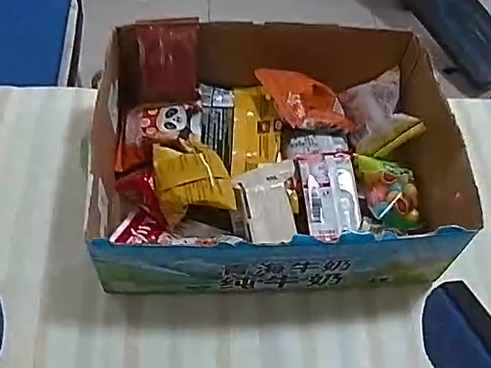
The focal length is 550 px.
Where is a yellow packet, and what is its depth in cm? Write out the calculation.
Pixel: (188, 177)
Opposite edges: (156, 187), (226, 169)
Size in the image = √((226 − 156)² + (187 − 169)²) = 72 px
True size ≈ 6.4 cm
Distance = focal length × true size ÷ size in the image = 550 × 6.4 ÷ 72 = 48.9 cm
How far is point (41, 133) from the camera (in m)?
0.597
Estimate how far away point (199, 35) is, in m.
0.560
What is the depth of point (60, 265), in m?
0.498
